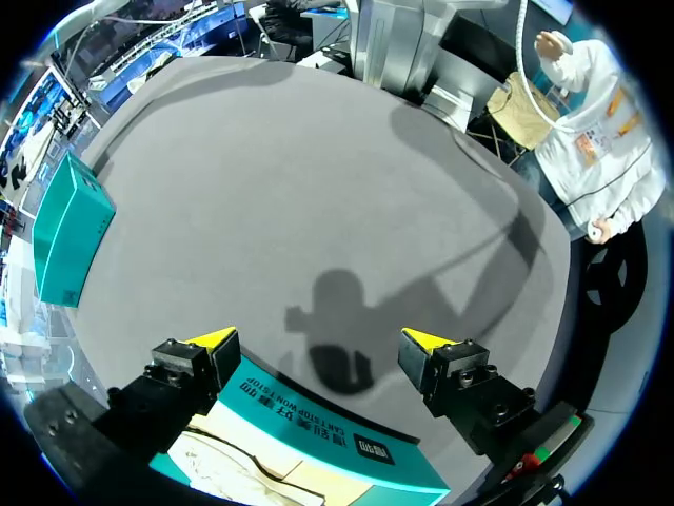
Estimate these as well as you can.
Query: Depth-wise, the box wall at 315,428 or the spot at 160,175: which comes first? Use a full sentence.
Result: Looking at the box wall at 315,428 and the spot at 160,175, the camera sits closer to the box wall at 315,428.
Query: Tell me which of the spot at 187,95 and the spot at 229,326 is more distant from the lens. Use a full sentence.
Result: Comparing the spot at 187,95 with the spot at 229,326, the object at greater depth is the spot at 187,95.
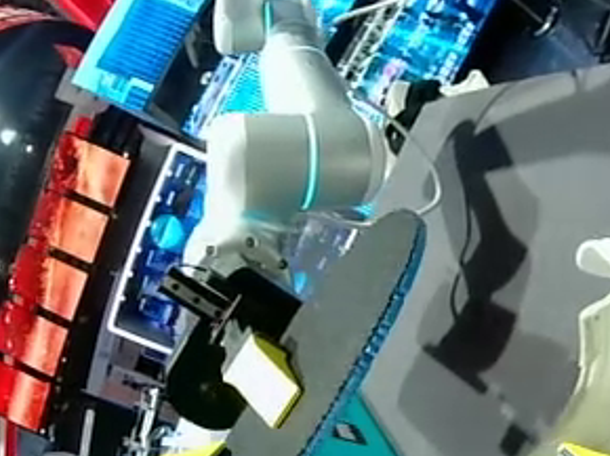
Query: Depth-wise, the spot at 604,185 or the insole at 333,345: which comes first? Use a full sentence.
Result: Looking at the spot at 604,185 and the insole at 333,345, the camera sits closer to the insole at 333,345.
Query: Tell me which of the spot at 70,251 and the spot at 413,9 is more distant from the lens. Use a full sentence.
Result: Comparing the spot at 70,251 with the spot at 413,9, the object at greater depth is the spot at 70,251.
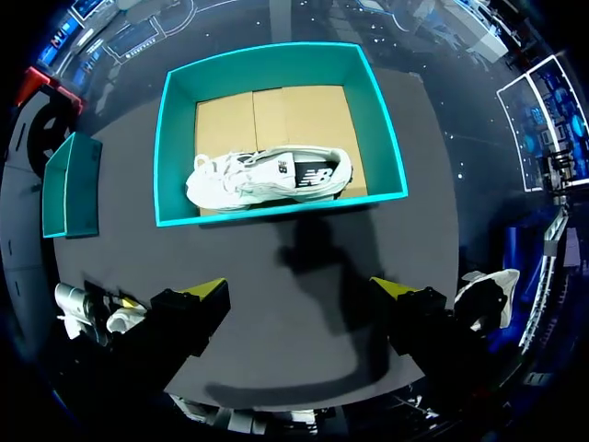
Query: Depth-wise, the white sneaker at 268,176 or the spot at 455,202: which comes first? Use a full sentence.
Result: Looking at the white sneaker at 268,176 and the spot at 455,202, the camera sits closer to the white sneaker at 268,176.
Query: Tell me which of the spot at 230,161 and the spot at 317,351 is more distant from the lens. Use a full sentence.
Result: Comparing the spot at 230,161 with the spot at 317,351, the object at greater depth is the spot at 317,351.
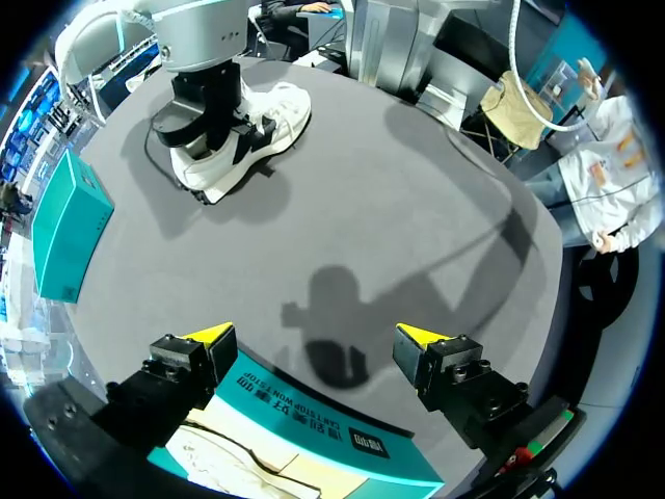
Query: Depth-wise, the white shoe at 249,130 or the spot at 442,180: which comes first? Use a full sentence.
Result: Looking at the white shoe at 249,130 and the spot at 442,180, the camera sits closer to the white shoe at 249,130.
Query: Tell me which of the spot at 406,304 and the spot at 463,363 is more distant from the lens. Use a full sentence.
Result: Comparing the spot at 406,304 with the spot at 463,363, the object at greater depth is the spot at 406,304.
